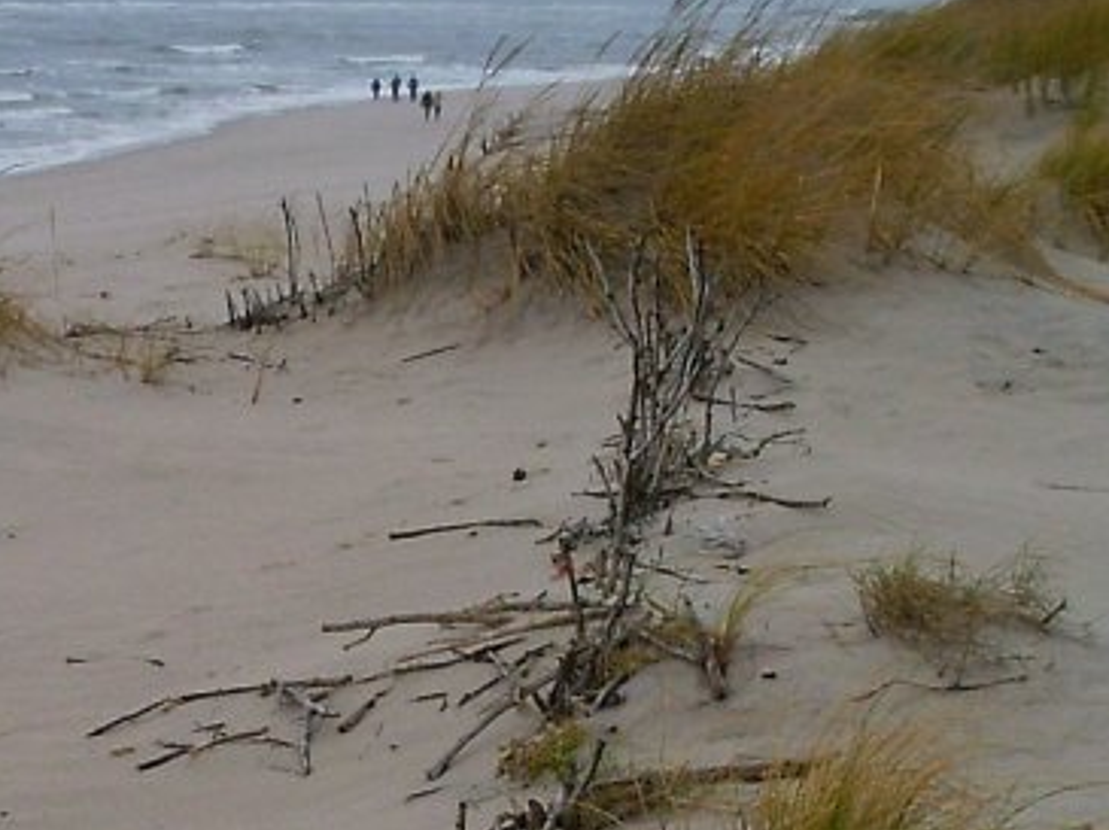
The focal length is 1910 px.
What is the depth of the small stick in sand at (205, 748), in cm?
330.5
